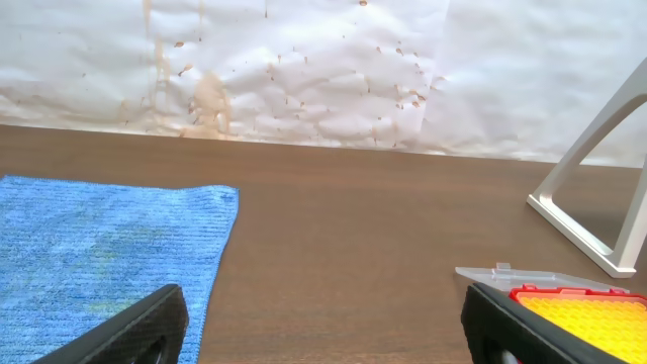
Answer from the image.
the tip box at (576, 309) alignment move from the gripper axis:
Right by 7.9 inches; down by 5.2 inches.
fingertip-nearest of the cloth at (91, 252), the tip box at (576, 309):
The tip box.
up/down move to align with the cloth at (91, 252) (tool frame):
Down by 5.3 inches.
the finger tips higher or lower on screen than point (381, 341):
Higher.
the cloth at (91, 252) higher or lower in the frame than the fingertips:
Higher.
